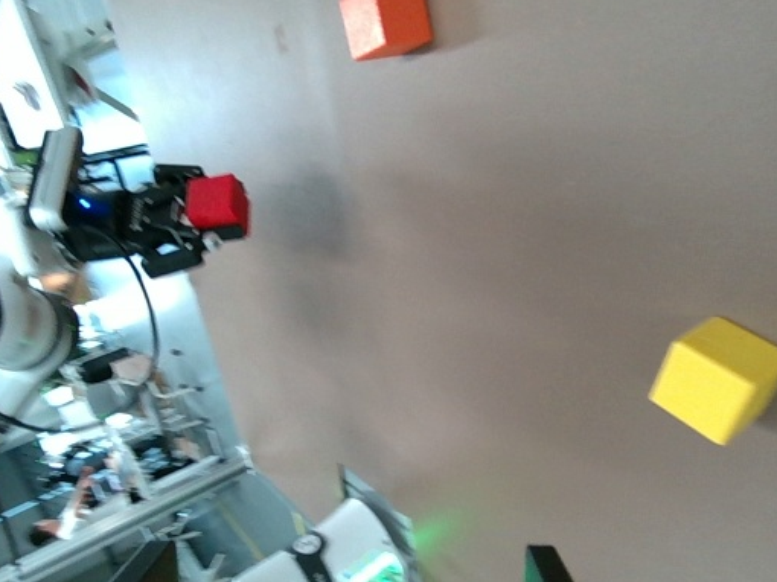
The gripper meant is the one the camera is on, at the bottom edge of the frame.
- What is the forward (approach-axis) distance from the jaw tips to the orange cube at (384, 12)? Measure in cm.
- About 32.1 cm, forward only.
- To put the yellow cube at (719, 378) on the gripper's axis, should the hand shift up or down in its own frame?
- Shift up.
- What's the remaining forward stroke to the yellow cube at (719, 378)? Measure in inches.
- Around 6.2 in forward.
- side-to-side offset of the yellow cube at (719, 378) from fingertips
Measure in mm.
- From here, 188 mm to the right.
